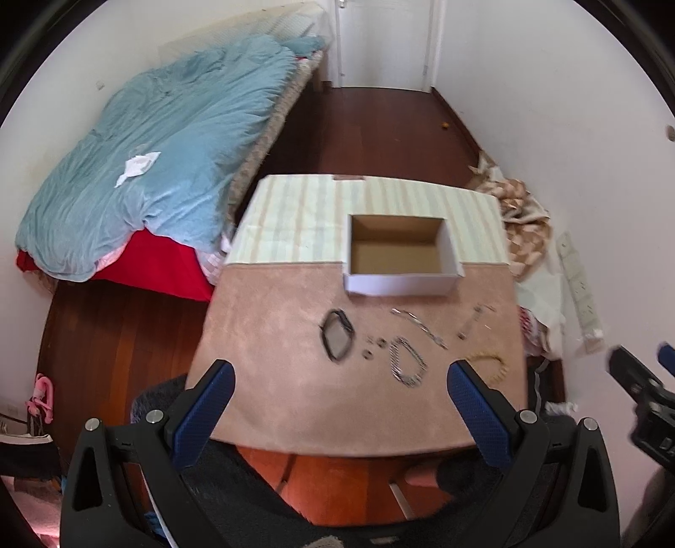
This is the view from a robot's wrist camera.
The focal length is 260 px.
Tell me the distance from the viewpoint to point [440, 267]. 45.4 cm.
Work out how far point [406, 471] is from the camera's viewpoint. 62.4 cm.
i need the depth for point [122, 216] 40.5 cm.
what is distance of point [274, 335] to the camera 40.9 cm.
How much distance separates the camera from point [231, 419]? 34.2 cm.
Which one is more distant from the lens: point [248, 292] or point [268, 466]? Point [268, 466].
